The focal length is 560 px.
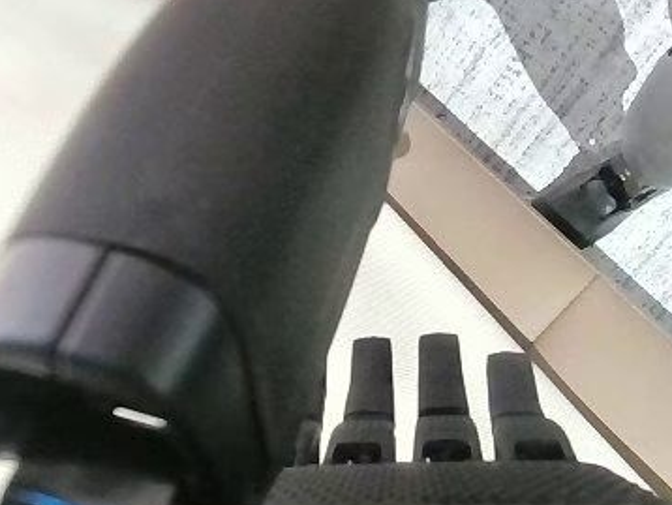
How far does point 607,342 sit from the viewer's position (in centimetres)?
38.5

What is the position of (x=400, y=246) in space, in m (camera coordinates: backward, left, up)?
(-0.362, -0.042, 0.003)

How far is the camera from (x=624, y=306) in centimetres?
39.4

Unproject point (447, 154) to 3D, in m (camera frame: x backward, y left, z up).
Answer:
(-0.430, -0.084, 0.072)

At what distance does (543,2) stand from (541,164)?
6.40 inches

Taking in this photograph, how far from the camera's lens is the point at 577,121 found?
0.600 meters

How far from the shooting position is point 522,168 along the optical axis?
61.4 centimetres

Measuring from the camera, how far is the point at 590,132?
0.596m

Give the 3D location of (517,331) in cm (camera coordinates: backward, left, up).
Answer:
(-37.8, -12.4, -5.4)

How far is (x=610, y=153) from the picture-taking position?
1.908 feet

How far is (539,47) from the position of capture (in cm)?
61.2

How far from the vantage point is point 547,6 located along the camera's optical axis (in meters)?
0.612

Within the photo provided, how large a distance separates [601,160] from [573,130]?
44 mm

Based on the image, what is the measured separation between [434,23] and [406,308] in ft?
1.347

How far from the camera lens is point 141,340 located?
0.051 m

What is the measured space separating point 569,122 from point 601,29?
9.4 cm
